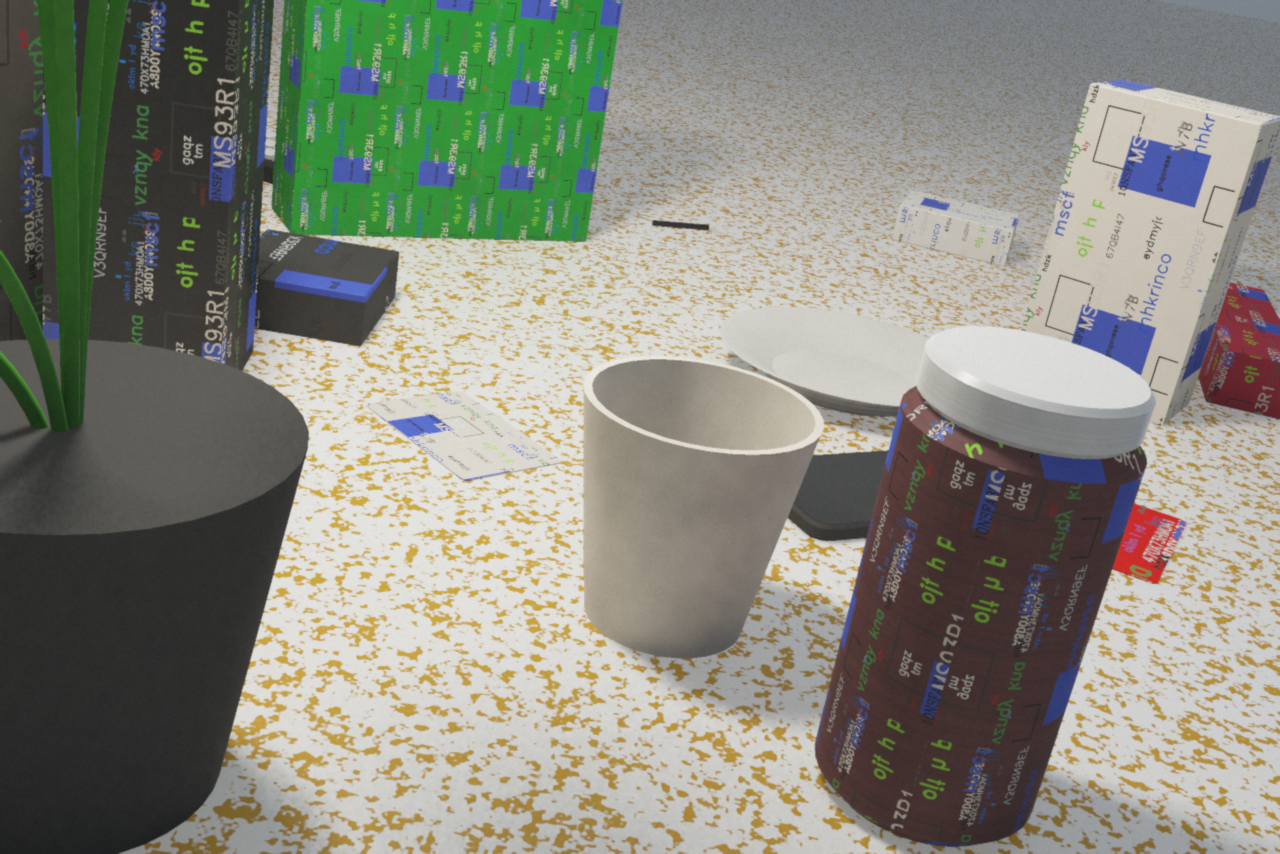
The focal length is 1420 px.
Which one is deeper in the image, the box @ (1244, 354) or the spot at pixel (429, 453)? Answer: the box @ (1244, 354)
So how far away from us is the spot at pixel (3, 579) in this picture? Answer: 0.318m
How much more depth does the plate @ (829, 356) have than the cup @ (685, 501)? Answer: 0.360m
Report the depth value at the spot at pixel (240, 578). Answer: 0.357m
